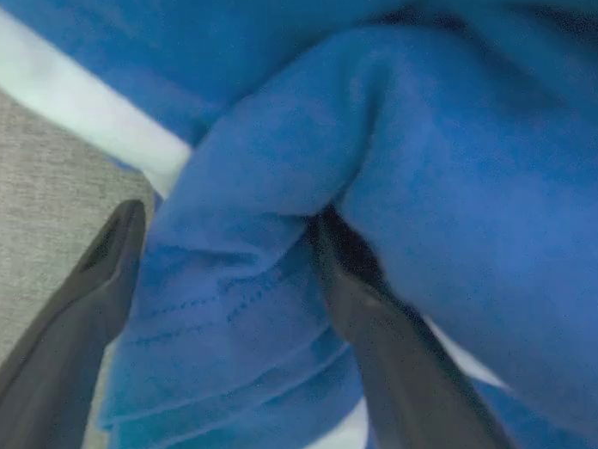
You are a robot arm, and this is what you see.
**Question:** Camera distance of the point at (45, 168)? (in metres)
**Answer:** 0.115

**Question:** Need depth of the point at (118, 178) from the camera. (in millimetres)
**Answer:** 113

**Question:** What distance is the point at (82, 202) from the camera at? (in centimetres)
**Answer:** 11.4

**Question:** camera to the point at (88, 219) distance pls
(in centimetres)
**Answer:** 11.4

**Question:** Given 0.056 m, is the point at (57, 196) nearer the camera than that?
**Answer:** no

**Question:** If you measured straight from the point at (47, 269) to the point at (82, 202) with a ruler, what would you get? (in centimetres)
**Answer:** 2.4

